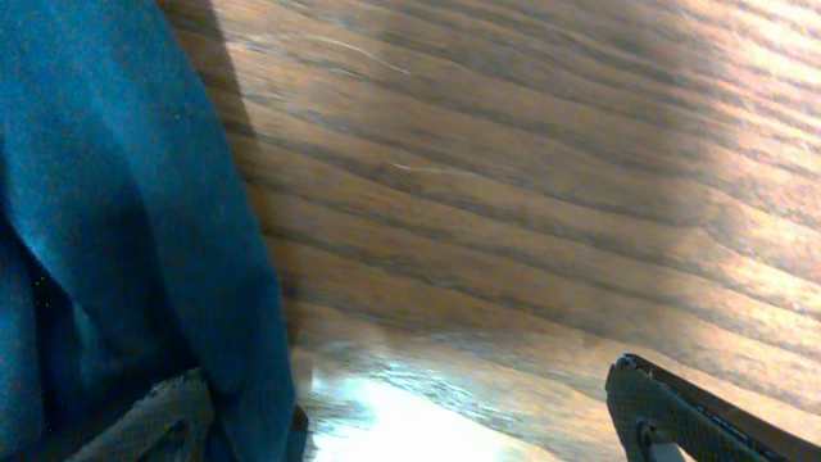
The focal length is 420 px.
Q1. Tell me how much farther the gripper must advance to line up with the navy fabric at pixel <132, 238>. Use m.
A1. 0.01 metres

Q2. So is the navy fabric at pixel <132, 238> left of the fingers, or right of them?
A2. left

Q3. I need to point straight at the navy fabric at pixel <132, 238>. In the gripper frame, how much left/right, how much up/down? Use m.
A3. left by 0.06 metres and up by 0.03 metres

